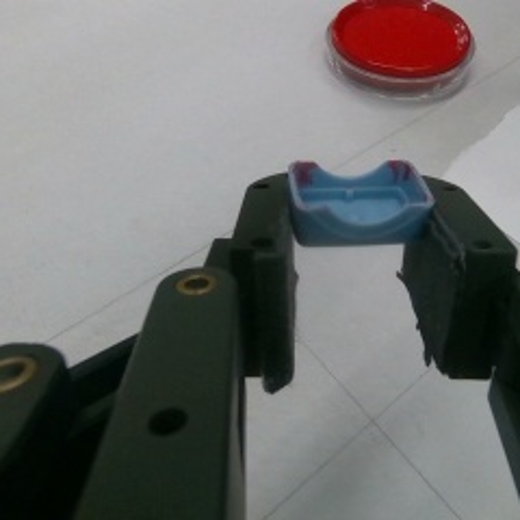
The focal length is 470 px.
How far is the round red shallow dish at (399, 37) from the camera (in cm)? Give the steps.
Physical size ~ 7.7 cm
Edge pixels: (330, 40), (473, 40)
Size in pixels = 473 - 330 = 143 px
Distance from the camera = focal length * physical size / size in pixels = 470 * 7.7 / 143 = 25.3 cm
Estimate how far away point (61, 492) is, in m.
0.055
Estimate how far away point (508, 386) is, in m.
0.079
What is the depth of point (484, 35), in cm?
27.7
